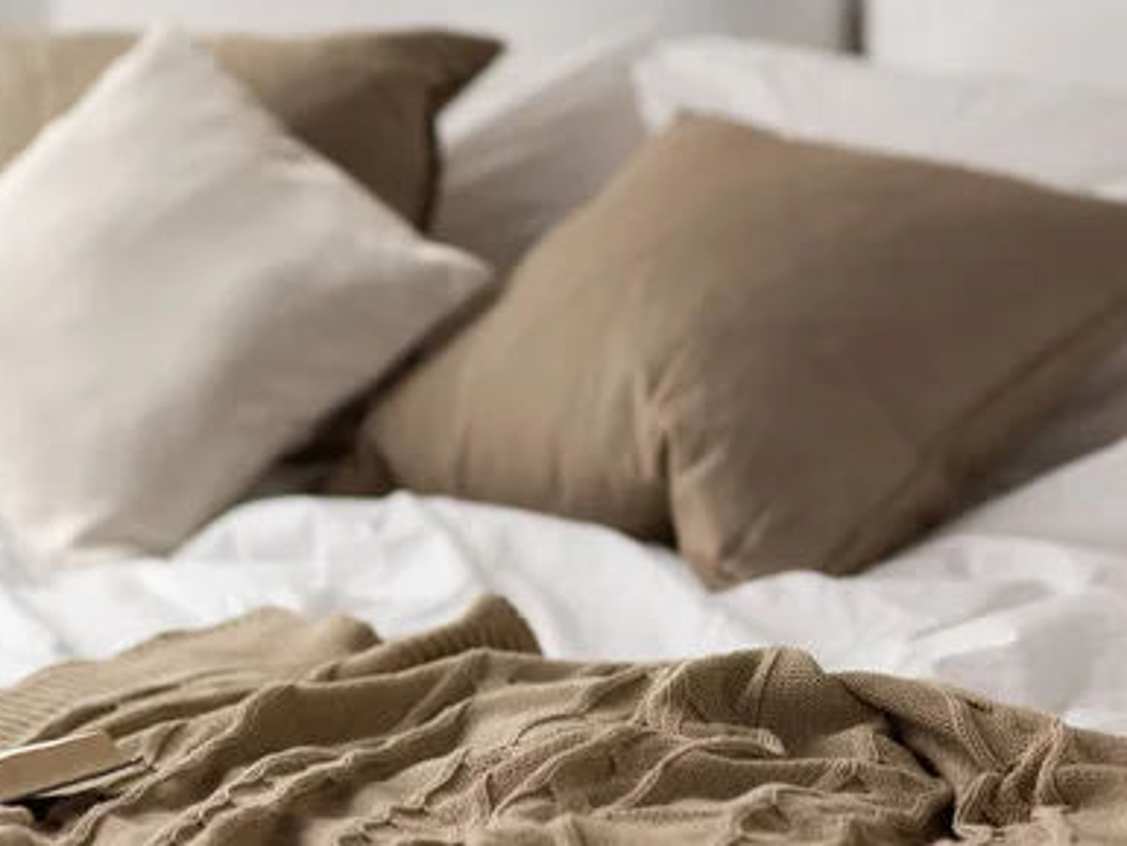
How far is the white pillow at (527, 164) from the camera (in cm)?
251.0
